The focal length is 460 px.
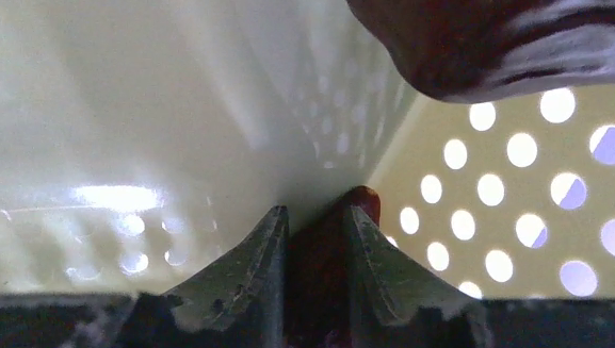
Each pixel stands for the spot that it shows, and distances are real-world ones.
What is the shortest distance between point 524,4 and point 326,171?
0.094 meters

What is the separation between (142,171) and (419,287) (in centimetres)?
7.6

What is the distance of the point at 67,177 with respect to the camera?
0.111 metres

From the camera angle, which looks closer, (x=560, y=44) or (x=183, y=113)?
(x=560, y=44)

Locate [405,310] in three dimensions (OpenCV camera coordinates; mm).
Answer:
(14, 20, 68)

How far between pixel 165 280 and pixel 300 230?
4.7 cm

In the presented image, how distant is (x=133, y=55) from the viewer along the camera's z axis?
0.317 feet

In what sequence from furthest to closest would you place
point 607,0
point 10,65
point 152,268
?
1. point 152,268
2. point 10,65
3. point 607,0

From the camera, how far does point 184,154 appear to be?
0.121 meters

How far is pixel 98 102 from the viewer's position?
10.1 cm

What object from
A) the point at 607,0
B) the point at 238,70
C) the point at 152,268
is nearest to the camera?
the point at 607,0

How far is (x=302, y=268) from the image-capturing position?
0.144 metres

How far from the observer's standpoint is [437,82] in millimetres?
75

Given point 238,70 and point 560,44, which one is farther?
point 238,70

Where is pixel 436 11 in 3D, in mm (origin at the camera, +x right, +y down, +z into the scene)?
(20, -25, 69)

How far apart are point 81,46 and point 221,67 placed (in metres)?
0.030

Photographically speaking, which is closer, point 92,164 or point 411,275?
point 411,275

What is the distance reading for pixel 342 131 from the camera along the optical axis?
5.48 inches

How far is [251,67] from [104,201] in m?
0.052

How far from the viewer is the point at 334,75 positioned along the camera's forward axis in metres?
0.123

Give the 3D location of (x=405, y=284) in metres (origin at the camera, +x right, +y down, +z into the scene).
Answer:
(0.018, 0.020, 0.082)

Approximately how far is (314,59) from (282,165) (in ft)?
0.119

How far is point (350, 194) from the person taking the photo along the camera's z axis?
0.159 meters
